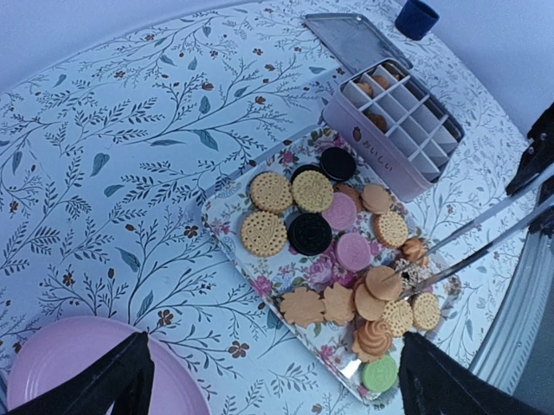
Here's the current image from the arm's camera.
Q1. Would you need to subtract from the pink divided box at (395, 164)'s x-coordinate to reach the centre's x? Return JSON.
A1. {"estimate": "yes"}

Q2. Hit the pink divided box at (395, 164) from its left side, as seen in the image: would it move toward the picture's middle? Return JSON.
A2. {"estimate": "no"}

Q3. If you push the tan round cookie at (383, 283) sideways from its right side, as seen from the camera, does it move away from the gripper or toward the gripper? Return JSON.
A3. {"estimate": "toward the gripper"}

